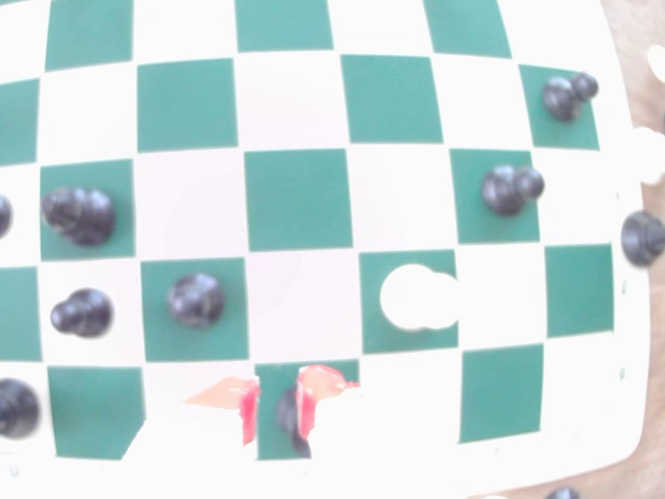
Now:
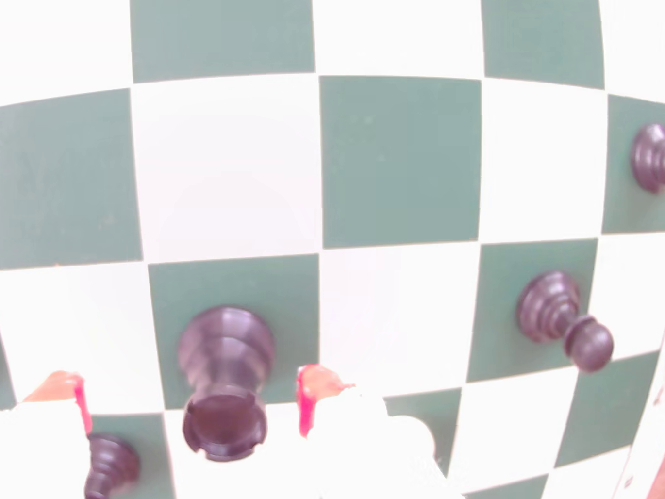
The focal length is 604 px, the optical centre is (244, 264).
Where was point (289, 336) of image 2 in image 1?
[336, 197]
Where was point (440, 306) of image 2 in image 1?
[433, 183]
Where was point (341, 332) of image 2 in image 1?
[370, 196]
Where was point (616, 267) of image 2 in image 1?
[557, 170]
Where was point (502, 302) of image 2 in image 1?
[475, 185]
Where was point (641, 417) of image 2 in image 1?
[613, 306]
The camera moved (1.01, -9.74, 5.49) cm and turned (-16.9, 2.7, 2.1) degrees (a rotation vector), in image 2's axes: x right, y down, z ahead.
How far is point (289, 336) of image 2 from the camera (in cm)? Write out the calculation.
In image 1: (336, 197)
Lens distortion: small
Without the rotation = (336, 197) rotated by (16.9, -2.7, -2.1) degrees = (307, 3)
Parallax in y = 3 - 336 = -333 px
Pixels from centre = 3 - 264 = -261 px
Depth = (focal length · move down - pixels from centre · move ahead) / parallax = (604 · (-9.74) - (-261) · 5.49) / (-333) = (-5882.96 - (-1432.89)) / (-333) = -4450.07 / (-333) = 13.4 cm
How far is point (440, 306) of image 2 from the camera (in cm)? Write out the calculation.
In image 1: (433, 183)
Lens distortion: too large to triangulate
Estimated depth ≈ 13.1 cm
